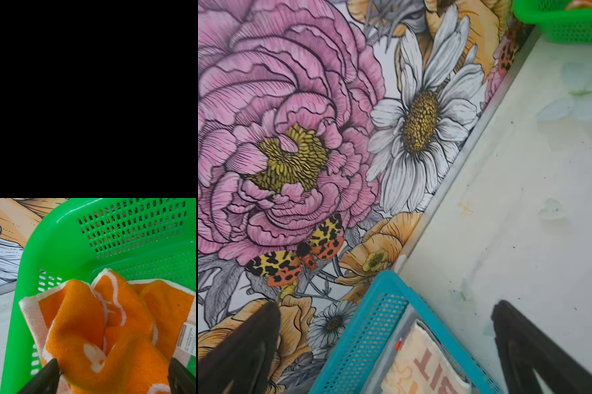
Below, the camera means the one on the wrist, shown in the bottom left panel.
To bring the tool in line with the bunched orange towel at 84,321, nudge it left.
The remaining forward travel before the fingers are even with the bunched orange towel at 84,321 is 0.044 m.
